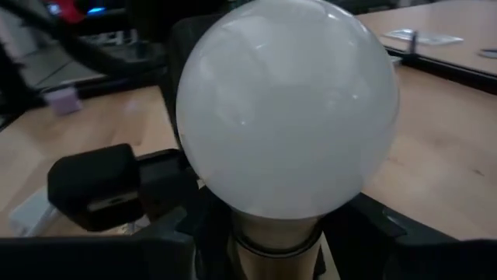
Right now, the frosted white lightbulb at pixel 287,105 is 5.8cm from the gripper tips.
